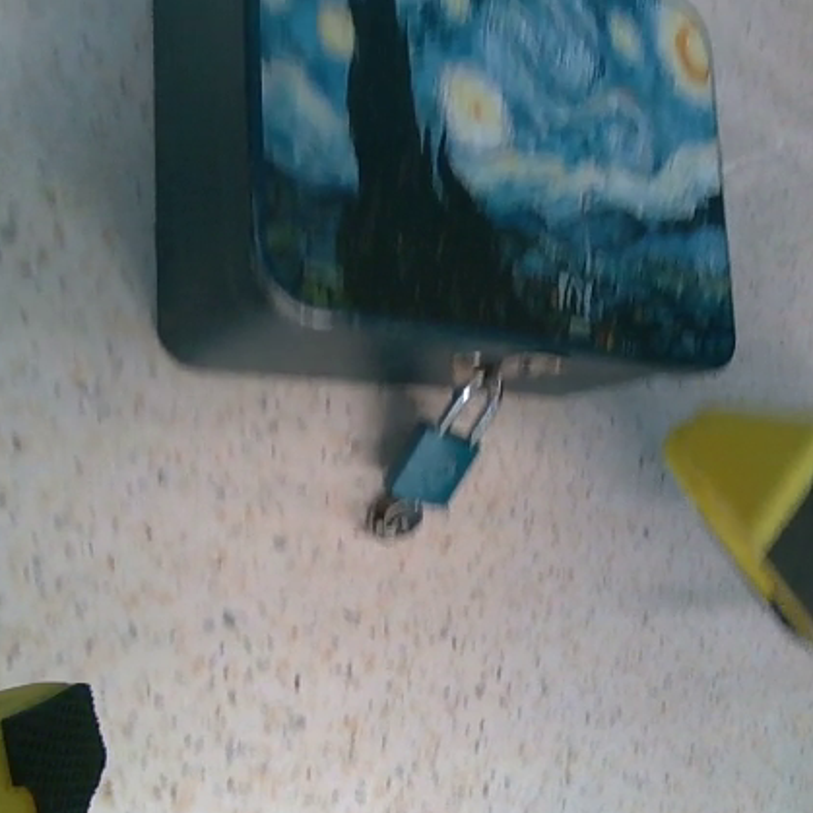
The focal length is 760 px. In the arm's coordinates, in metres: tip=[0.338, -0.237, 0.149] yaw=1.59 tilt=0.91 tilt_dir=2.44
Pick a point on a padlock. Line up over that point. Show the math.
Padlock: at (437, 460)
Where the gripper would land: (132, 641)
Error right in the image: about 0.081 m
Error up in the image: about 0.053 m
Image right, in the arm's axes = (cos(yaw), sin(yaw)) = (cos(1.59), sin(1.59)) = (-0.019, 1.000)
Image up, in the arm's axes = (-sin(yaw), cos(yaw)) = (-1.000, -0.019)
Move = error right * image right + error up * image up = 0.081 * (-0.019, 1.000) + 0.053 * (-1.000, -0.019) = (-0.055, 0.080) m
New position = tip + move = (0.338, -0.237) + (-0.055, 0.080) = (0.283, -0.157) m
Length of the move = sqrt((-0.055)^2 + 0.080^2) = 0.097 m
Already lined up (within 0.02 m)? 0.097 >= 0.02, so no
